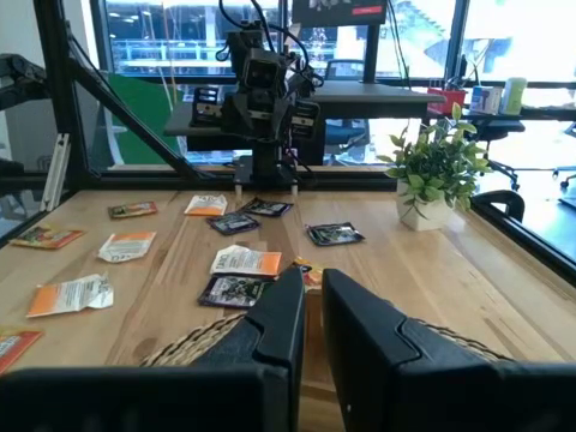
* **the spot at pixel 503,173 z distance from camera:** 135.9 in
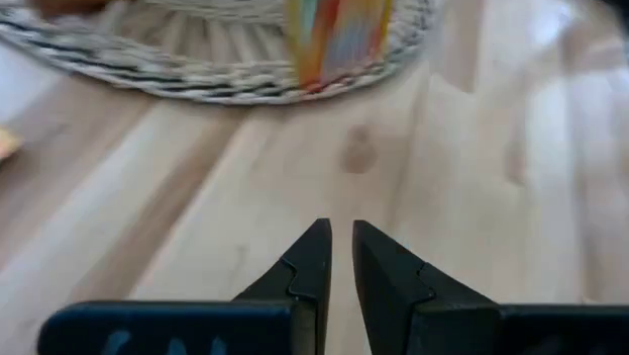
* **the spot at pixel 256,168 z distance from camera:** 6.5 in
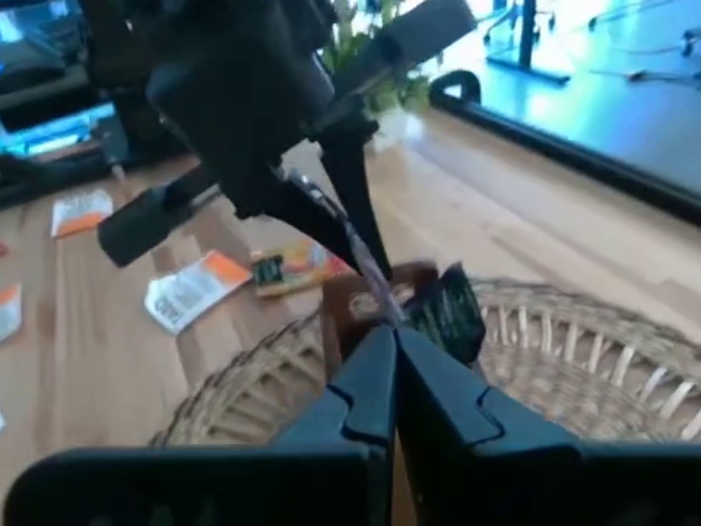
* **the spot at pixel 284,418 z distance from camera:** 11.5 in
